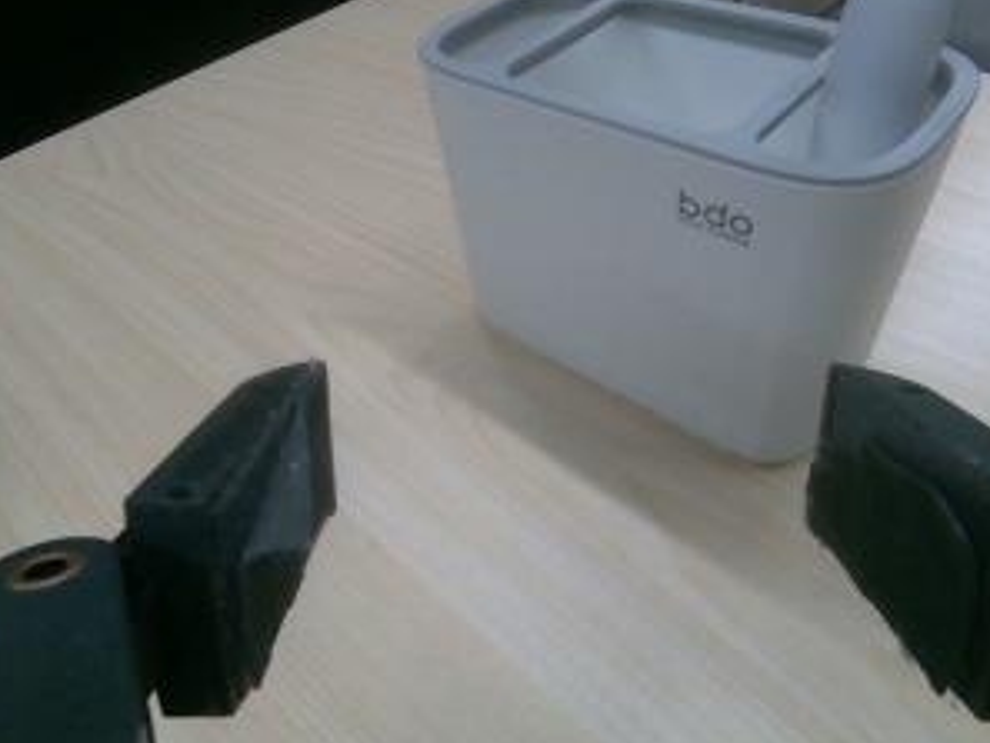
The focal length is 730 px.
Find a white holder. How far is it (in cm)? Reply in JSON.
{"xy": [668, 274], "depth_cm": 20.2}
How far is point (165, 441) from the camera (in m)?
0.274
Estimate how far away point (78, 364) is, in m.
0.308
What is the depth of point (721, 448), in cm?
24.1
